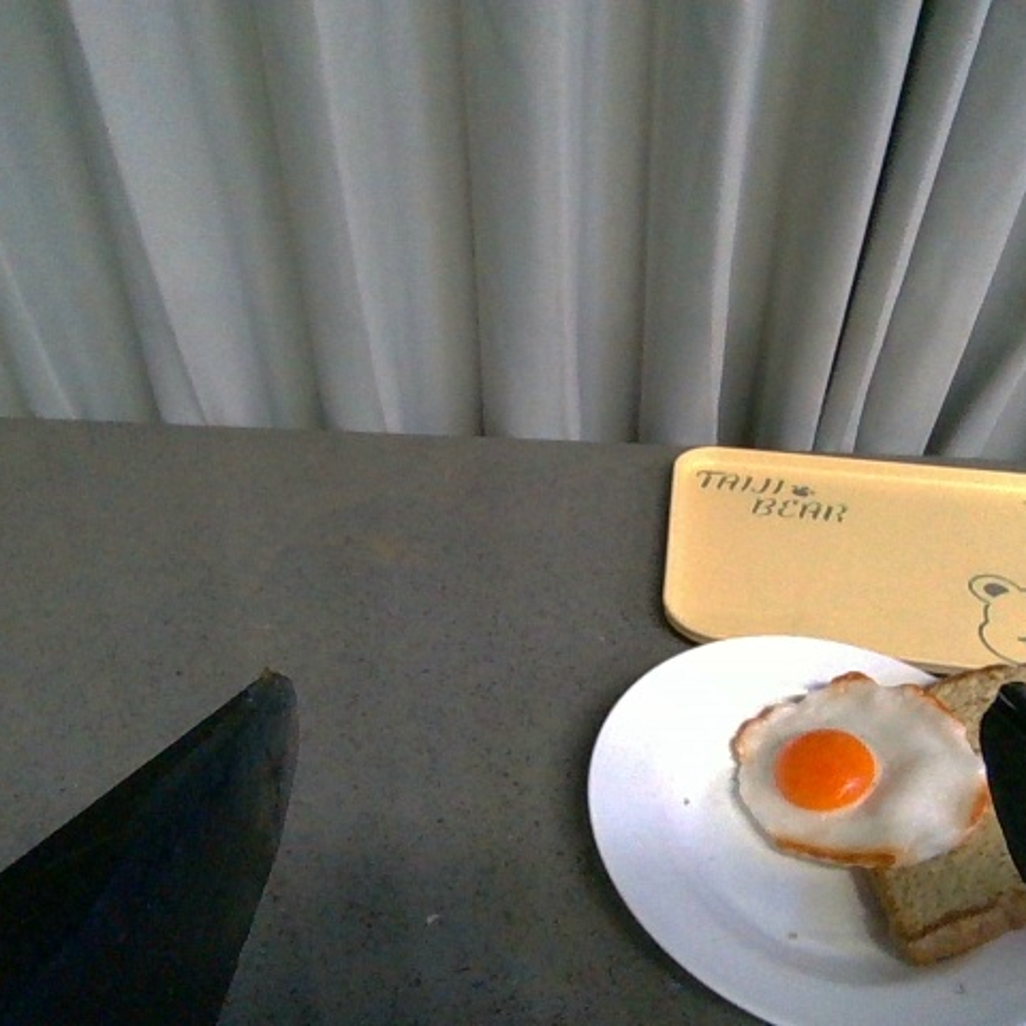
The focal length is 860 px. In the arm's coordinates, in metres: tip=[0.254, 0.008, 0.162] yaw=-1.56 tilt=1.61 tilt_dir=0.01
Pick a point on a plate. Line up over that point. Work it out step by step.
Plate: pixel (708, 853)
Going straight down, the gripper lands: below the picture
Gap right in the picture ≈ 0.063 m
Gap up in the picture ≈ 0.175 m
Picture right, in the arm's axes = (cos(yaw), sin(yaw)) = (cos(-1.56), sin(-1.56)) = (0.011, -1.000)
Picture up, in the arm's axes = (-sin(yaw), cos(yaw)) = (1.000, 0.011)
Move = gap right × picture right + gap up × picture up = 0.063 × (0.011, -1.000) + 0.175 × (1.000, 0.011) = (0.176, -0.061) m
New position = tip + move = (0.254, 0.008) + (0.176, -0.061) = (0.430, -0.053) m
Distance to move = √(0.176² + (-0.061)²) = 0.186 m
Lined up to begin with (within 0.02 m)? 0.186 ≥ 0.02, so no
